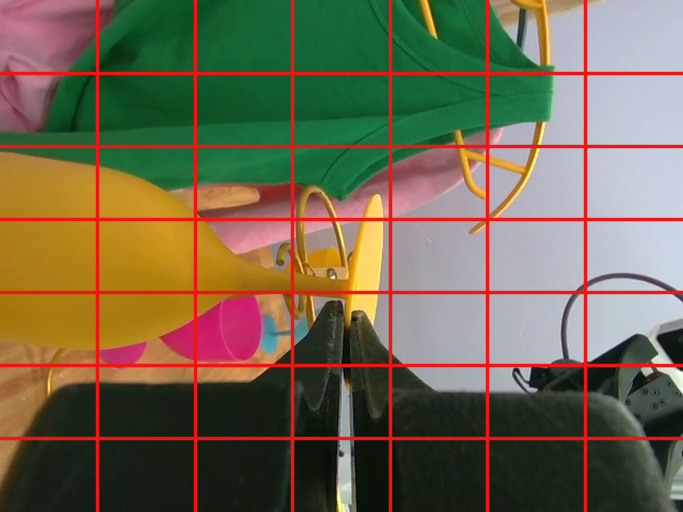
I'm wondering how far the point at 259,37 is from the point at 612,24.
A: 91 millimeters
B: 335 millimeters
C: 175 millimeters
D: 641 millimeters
D: 641 millimeters
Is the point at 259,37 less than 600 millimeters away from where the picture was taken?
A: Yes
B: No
A: Yes
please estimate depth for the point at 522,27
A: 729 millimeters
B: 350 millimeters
B: 350 millimeters
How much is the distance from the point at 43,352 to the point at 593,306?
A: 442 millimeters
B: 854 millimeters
B: 854 millimeters
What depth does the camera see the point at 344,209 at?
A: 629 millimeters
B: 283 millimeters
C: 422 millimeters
C: 422 millimeters
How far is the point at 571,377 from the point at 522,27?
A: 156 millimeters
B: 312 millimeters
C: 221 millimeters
B: 312 millimeters
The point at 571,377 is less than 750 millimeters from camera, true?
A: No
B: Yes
B: Yes
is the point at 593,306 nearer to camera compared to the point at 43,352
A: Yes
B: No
B: No
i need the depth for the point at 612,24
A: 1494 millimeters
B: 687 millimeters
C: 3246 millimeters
B: 687 millimeters
